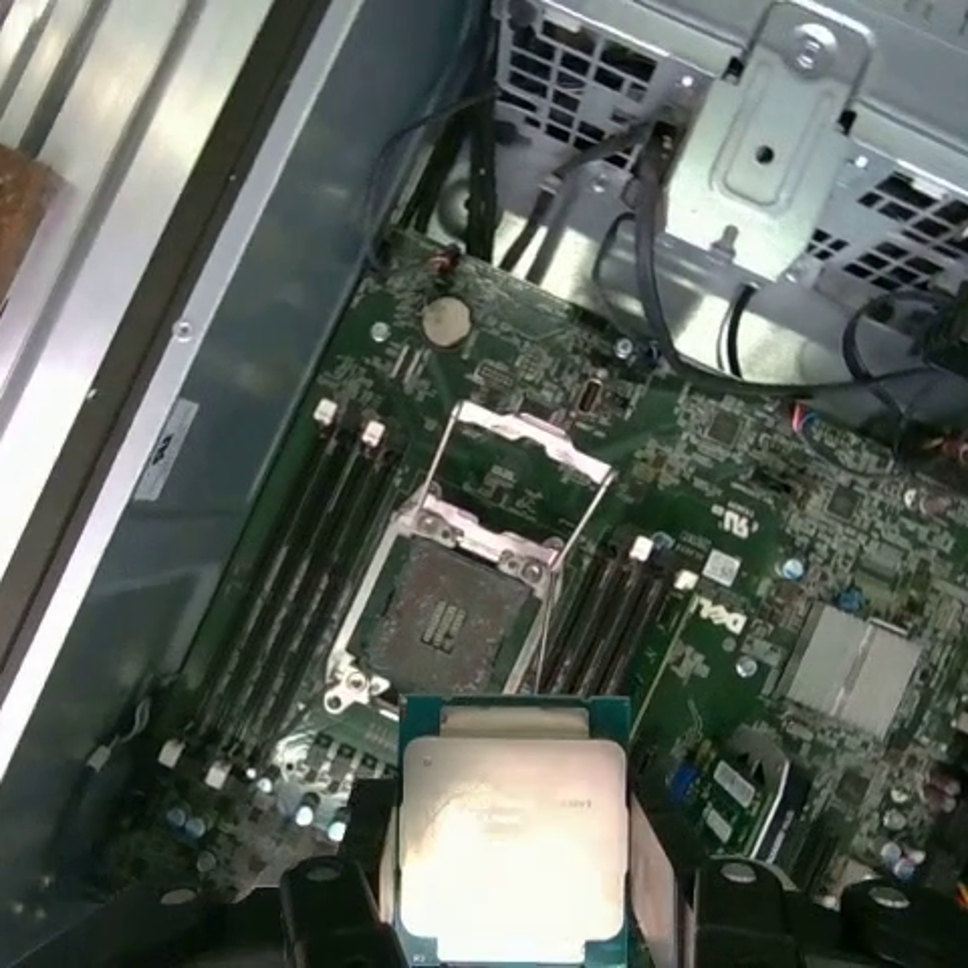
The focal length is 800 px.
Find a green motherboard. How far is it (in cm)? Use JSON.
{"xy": [787, 606], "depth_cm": 33.1}
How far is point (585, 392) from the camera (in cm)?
32.0
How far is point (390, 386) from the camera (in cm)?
33.2
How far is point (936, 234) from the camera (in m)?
0.285
